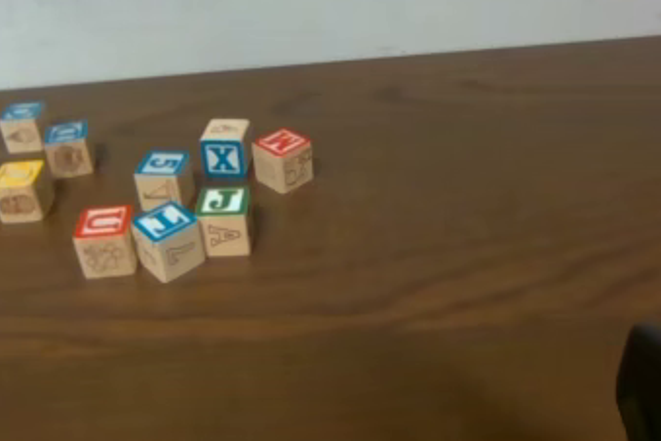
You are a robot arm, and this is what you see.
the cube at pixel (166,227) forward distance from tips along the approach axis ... 23.9 centimeters
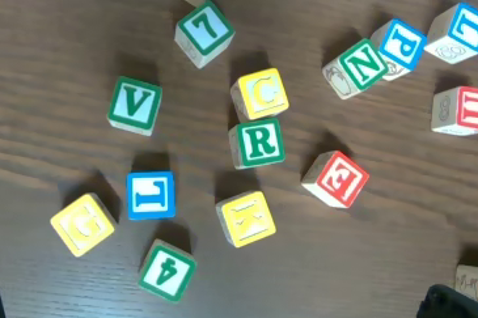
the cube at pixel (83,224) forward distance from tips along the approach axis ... 15.4 centimeters
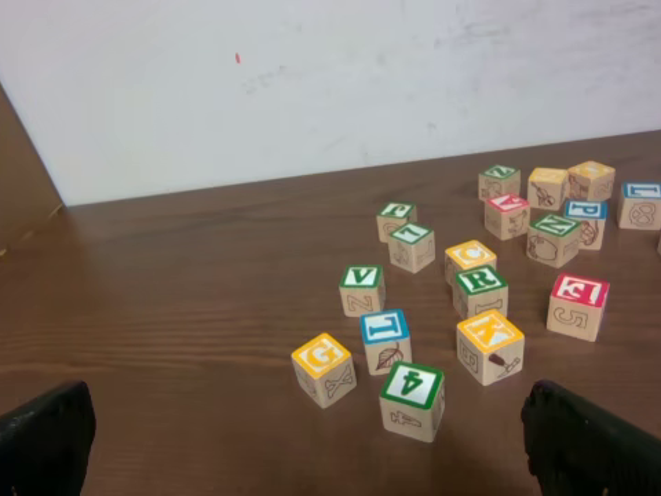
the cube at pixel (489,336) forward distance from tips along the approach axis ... 15.4 centimeters
